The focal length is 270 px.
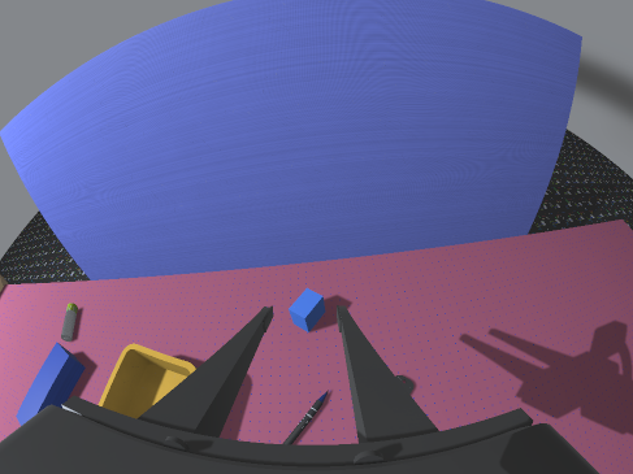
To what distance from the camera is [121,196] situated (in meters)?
0.616

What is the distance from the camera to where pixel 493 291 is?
0.993ft

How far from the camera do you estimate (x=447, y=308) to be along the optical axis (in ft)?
0.977

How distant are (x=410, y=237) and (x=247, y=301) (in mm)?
565

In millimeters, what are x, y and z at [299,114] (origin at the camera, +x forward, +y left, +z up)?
(522, 35, 251)

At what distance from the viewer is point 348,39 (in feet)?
1.374

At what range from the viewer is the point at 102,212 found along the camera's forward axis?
642mm

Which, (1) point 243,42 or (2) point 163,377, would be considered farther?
(1) point 243,42

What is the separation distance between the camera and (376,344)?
278 millimetres

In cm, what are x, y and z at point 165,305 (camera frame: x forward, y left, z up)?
(34.5, 21.9, -9.9)

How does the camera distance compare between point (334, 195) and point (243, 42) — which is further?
point (334, 195)

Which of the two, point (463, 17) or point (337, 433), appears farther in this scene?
point (463, 17)

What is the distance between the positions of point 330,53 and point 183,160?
15.71 inches

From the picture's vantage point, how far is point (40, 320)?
12.89 inches

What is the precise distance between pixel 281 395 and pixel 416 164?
56.6 cm

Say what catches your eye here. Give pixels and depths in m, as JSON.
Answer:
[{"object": "battery", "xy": [69, 322], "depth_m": 0.306}, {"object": "pen", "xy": [306, 420], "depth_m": 0.218}, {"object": "block", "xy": [307, 309], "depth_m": 0.285}]

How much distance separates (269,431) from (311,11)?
626 millimetres

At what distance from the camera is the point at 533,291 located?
11.35 inches
